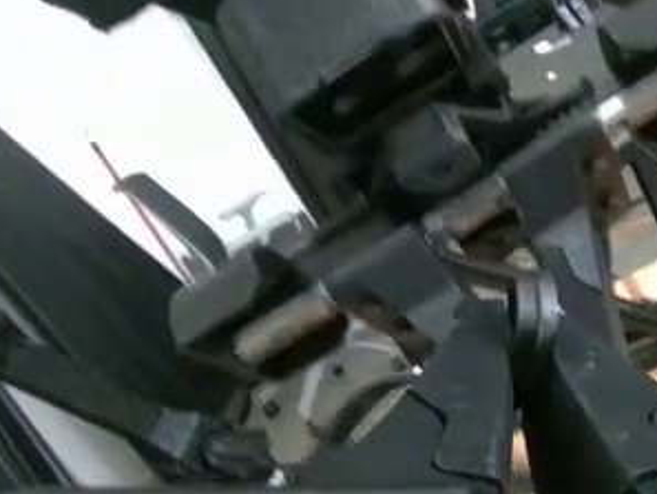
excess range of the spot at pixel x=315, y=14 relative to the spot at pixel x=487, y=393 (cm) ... 11
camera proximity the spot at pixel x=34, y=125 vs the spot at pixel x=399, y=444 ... spot at pixel x=399, y=444
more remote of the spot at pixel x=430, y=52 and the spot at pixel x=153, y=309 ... spot at pixel x=153, y=309
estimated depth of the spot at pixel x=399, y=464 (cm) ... 6
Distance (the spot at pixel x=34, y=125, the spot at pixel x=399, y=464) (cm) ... 359
